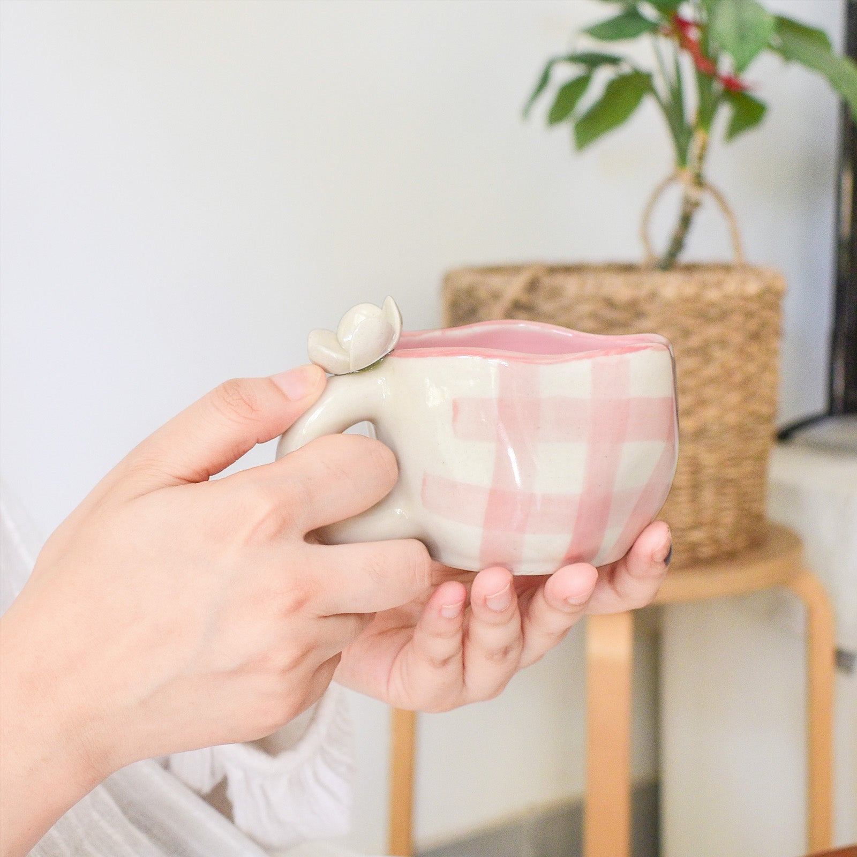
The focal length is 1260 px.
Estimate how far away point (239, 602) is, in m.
0.44
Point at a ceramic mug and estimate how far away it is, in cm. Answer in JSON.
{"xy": [510, 444], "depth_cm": 45.1}
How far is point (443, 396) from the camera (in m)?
0.45
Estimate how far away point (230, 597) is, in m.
0.44
